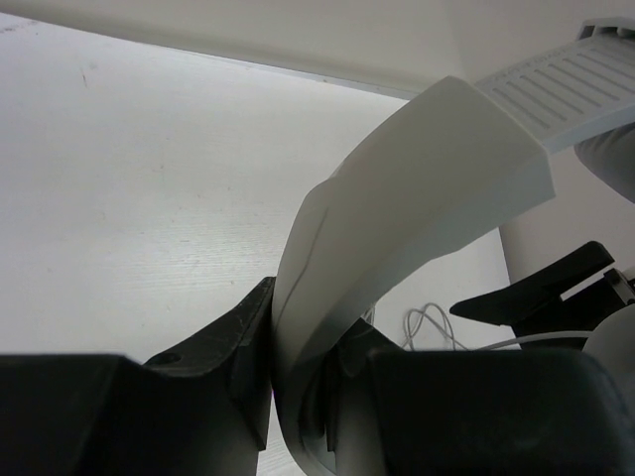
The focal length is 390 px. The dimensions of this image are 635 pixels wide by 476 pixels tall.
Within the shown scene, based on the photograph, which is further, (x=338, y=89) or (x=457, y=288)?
(x=457, y=288)

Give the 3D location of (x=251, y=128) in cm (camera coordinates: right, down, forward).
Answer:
(-10.2, -17.2, 58.0)

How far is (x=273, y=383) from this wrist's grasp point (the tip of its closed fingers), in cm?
5.0

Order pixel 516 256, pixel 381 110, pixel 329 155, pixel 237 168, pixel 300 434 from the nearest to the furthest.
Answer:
pixel 300 434 < pixel 237 168 < pixel 329 155 < pixel 381 110 < pixel 516 256

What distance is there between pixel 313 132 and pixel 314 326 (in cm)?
59.4

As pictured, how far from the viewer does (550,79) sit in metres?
0.082

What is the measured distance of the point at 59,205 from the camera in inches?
16.85

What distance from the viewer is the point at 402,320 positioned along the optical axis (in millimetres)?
674

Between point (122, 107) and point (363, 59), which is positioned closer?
point (122, 107)

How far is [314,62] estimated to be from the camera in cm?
65.3

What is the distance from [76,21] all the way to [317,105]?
352mm

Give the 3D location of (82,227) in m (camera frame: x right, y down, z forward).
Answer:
(-0.269, -0.018, 0.437)

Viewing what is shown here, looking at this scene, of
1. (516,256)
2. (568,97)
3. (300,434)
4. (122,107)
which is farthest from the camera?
(516,256)

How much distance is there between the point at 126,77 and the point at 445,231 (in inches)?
21.40

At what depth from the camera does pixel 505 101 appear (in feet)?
0.267

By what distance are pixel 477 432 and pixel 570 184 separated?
0.923m

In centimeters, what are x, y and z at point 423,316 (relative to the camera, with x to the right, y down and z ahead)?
(18.7, 13.3, 70.1)

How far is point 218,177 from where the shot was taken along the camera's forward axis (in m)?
0.538

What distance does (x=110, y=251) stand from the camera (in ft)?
1.471

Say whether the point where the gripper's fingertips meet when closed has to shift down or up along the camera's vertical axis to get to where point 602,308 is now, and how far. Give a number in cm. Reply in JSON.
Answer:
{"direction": "down", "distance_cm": 3.4}

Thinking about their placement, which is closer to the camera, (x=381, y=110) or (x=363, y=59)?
(x=363, y=59)

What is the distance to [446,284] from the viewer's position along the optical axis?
0.755 meters

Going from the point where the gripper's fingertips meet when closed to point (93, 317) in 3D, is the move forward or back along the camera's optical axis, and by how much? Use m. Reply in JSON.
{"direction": "forward", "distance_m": 0.278}

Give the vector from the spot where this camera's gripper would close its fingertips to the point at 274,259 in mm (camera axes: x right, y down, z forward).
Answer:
(-60, 6, 411)

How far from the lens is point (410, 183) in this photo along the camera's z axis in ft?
0.256

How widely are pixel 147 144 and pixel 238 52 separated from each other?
0.701 feet

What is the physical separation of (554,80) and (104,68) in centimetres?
54.3
